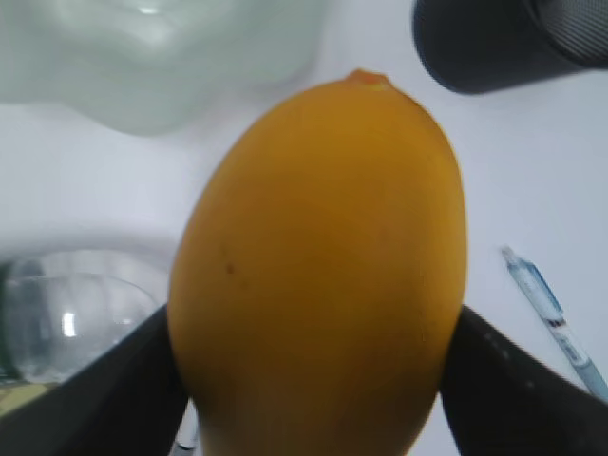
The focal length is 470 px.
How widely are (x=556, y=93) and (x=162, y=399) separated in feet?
0.958

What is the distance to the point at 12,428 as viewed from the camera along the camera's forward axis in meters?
0.066

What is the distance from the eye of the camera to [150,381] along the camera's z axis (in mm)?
92

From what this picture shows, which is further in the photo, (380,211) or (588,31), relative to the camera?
(588,31)

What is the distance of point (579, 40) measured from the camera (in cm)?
18.4

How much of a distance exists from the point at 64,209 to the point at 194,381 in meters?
0.198

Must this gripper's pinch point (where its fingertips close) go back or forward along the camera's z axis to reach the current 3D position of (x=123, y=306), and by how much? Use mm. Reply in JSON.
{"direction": "forward", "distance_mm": 103}

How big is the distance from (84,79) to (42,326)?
0.415 feet

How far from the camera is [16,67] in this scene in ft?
0.797

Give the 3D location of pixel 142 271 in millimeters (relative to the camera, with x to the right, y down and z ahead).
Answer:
(-83, 31, 241)

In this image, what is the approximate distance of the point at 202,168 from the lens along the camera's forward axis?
0.265 meters

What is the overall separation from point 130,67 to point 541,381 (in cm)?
23.8

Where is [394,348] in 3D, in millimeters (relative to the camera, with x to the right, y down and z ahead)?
(17, 26, 88)

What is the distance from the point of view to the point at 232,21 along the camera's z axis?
0.253 meters

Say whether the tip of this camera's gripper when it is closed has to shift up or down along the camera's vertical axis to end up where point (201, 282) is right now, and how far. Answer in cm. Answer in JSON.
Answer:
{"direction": "up", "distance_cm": 2.2}

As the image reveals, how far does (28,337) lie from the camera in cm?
21.2

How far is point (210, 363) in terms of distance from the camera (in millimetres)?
89

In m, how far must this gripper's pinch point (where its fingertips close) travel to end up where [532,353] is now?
0.255

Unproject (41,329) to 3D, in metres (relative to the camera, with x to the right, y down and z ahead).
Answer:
(-0.120, 0.054, 0.215)

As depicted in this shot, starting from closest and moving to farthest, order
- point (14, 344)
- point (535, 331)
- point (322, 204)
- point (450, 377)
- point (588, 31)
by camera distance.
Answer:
point (322, 204) → point (450, 377) → point (588, 31) → point (14, 344) → point (535, 331)

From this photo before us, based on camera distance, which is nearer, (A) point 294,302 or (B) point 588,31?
(A) point 294,302

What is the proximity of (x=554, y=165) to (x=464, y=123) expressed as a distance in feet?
0.224

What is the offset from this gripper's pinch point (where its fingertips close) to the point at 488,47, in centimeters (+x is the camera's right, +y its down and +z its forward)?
(8.0, -10.9, 9.1)

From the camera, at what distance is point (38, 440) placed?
6.3cm

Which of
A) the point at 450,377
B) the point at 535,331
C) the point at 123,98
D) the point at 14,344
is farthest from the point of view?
the point at 535,331

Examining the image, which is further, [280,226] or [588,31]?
[588,31]

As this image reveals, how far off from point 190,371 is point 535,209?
0.888ft
